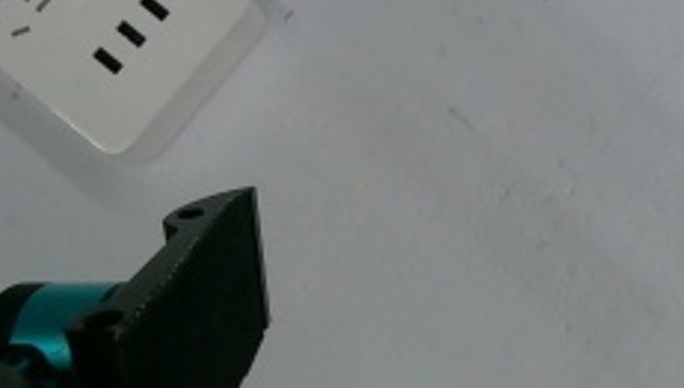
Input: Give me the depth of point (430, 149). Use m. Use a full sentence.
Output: The distance from the camera to point (430, 149) is 0.288 m.
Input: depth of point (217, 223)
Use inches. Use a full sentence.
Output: Along the camera's viewing axis, point (217, 223) is 3.6 in out.
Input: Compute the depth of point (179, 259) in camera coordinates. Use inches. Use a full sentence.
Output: The camera sees point (179, 259) at a depth of 3.2 in.
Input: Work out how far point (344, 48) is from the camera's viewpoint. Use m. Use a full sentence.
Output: Point (344, 48) is at a depth of 0.294 m.
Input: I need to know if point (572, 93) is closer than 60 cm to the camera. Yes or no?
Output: Yes.
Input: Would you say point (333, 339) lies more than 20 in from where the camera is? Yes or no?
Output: No.
